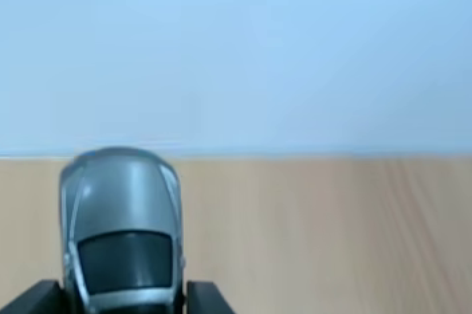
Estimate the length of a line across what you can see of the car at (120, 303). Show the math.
True span ≈ 2.4 cm
Edge pixels: (68, 305), (183, 301)
Span in pixels = √((183 - 68)² + (305 - 301)²) = 115 px
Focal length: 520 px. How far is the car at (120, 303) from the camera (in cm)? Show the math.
Distance = focal length × true span / span in pixels = 520 × 2.4 / 115 = 10.9 cm
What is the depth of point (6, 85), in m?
0.275
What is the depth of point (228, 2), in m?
0.227
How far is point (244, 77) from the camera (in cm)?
28.0
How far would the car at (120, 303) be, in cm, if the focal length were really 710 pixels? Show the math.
Distance = focal length × true span / span in pixels = 710 × 2.4 / 115 = 14.8 cm
